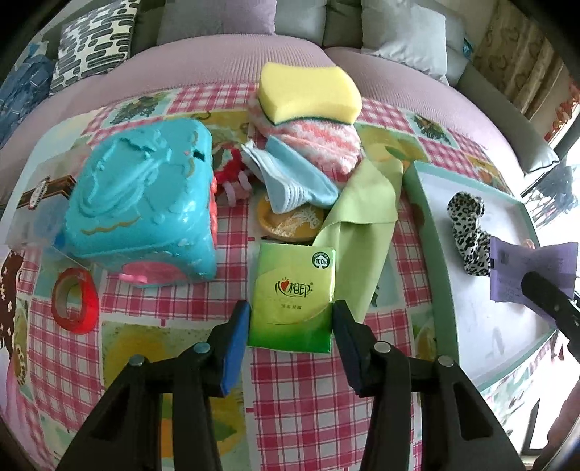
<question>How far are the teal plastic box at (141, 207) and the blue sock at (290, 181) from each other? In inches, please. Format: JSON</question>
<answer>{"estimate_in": 3.6}</answer>
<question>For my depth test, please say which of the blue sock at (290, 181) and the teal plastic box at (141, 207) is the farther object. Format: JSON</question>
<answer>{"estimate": "blue sock"}</answer>
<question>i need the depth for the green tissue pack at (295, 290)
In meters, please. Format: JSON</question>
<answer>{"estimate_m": 0.123}</answer>
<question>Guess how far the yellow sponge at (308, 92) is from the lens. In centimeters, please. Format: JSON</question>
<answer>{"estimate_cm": 16.7}</answer>
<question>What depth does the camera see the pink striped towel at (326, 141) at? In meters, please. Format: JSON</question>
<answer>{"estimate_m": 0.198}</answer>
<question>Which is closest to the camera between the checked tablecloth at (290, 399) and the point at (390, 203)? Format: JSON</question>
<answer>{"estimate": "checked tablecloth at (290, 399)"}</answer>
